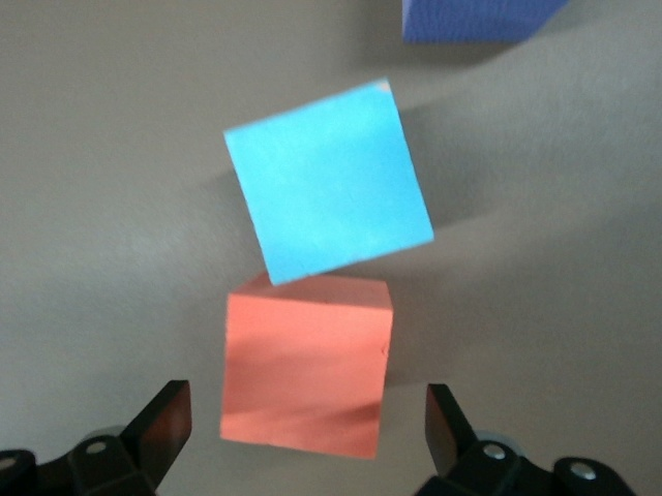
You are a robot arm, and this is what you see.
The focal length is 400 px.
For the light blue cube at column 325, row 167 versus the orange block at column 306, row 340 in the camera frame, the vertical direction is up.
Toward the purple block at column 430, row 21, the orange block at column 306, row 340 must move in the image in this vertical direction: up.
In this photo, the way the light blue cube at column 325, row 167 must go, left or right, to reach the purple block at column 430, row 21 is right.
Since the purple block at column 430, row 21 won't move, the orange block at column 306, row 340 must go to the right in the image to meet it.
